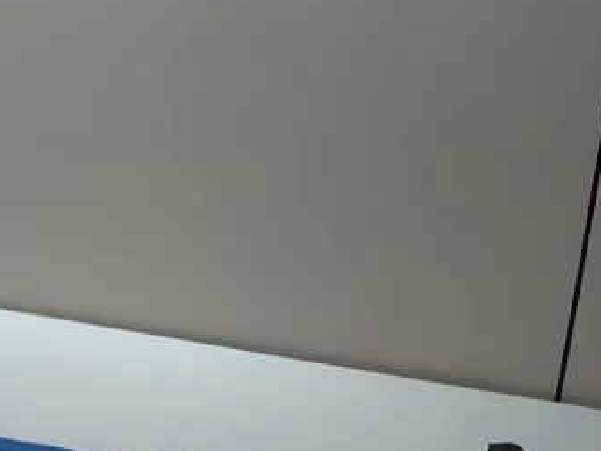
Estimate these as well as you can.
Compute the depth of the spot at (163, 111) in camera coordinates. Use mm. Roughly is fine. Looks like 595 mm.
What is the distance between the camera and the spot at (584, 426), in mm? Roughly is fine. The camera is 515 mm from the spot at (584, 426).
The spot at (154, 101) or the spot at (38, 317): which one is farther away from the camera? Looks like the spot at (38, 317).
